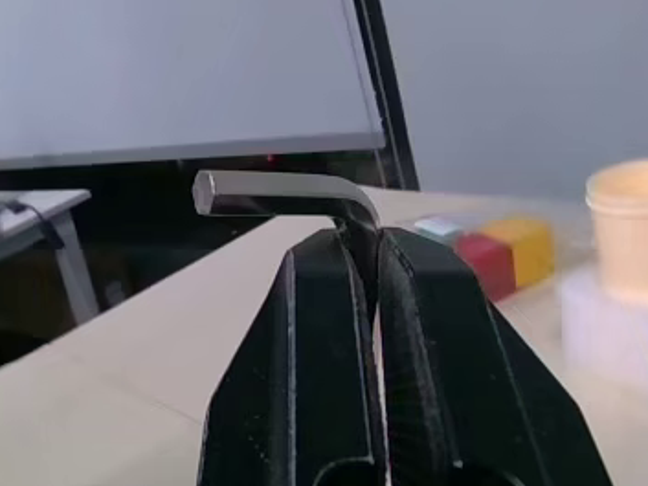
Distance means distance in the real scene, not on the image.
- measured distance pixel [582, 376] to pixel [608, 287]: 2in.
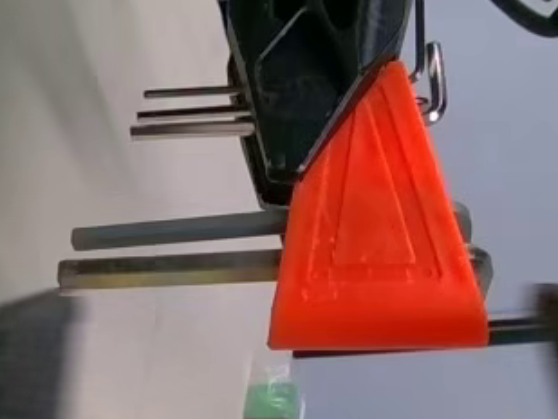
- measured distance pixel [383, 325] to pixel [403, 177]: 1in.
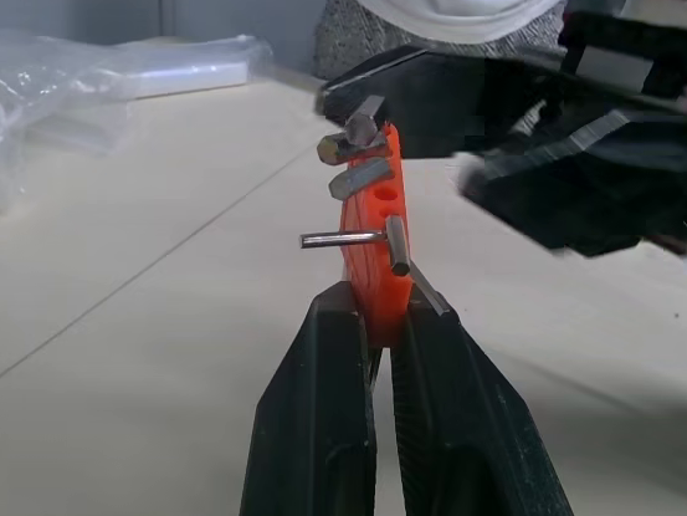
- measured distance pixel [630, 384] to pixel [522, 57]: 10in.
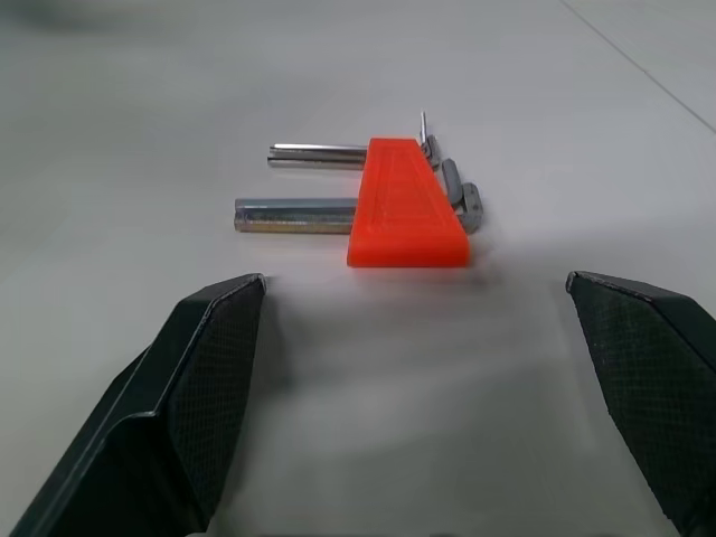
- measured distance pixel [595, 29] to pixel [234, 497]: 9in.
